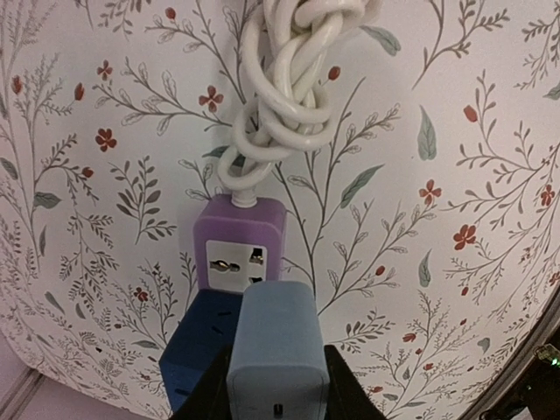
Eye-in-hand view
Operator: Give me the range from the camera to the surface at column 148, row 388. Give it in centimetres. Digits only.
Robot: 29.2
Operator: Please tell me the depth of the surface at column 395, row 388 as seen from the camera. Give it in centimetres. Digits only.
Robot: 24.7
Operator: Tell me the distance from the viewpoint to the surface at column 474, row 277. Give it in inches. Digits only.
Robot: 7.4
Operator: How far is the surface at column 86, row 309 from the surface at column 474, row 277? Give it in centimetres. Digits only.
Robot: 34.7
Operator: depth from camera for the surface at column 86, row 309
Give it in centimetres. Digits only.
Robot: 24.4
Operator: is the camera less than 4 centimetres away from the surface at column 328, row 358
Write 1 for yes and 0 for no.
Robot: 0
